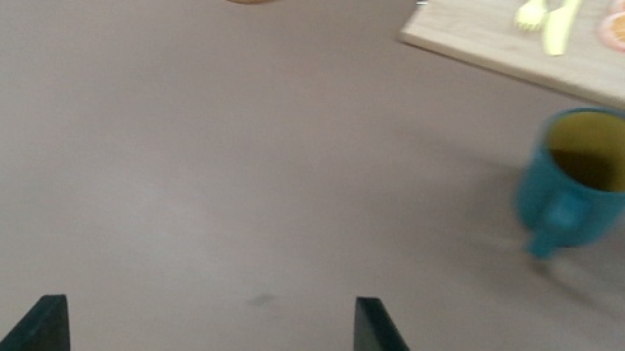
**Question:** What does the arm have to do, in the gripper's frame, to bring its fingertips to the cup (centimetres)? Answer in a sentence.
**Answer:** Reaching the cup means the fingers travel 25.3 centimeters to the right, 0.5 centimeters up and 21.2 centimeters forward.

